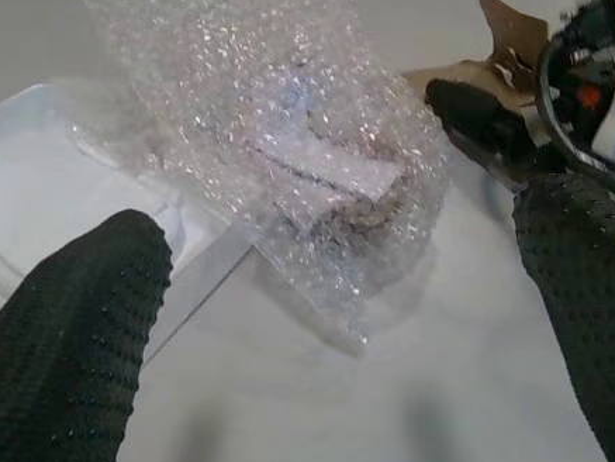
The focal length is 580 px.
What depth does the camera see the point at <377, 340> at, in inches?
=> 9.1 in
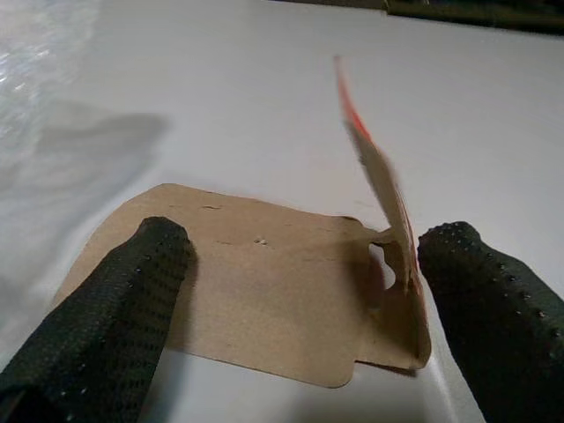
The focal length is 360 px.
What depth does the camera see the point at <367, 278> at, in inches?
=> 4.2 in
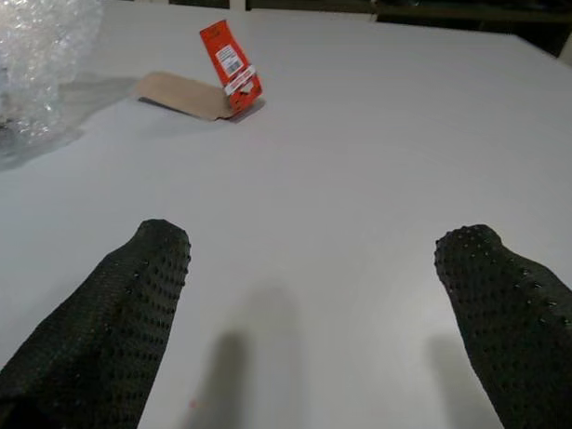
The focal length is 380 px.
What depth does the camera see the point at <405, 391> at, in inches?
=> 4.9 in
